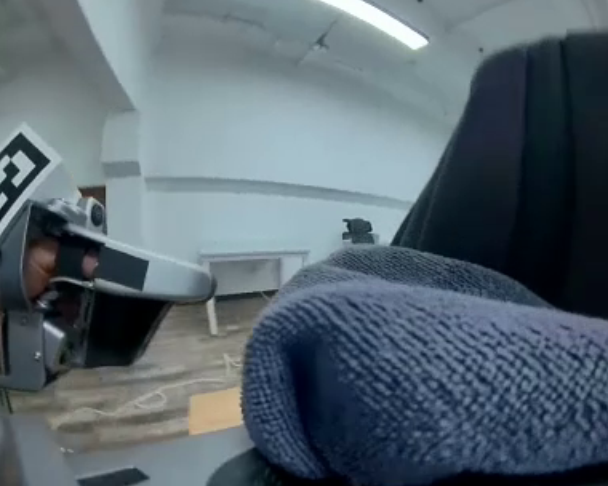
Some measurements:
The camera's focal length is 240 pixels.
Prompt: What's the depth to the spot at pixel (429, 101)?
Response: Looks like 136.6 inches.

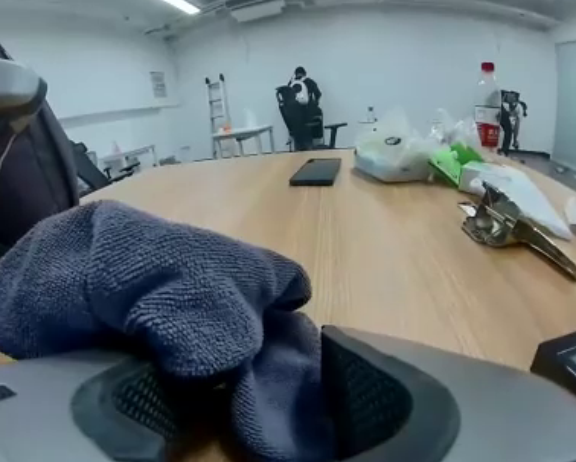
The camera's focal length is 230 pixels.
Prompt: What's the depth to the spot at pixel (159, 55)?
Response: Looks like 142.3 inches.

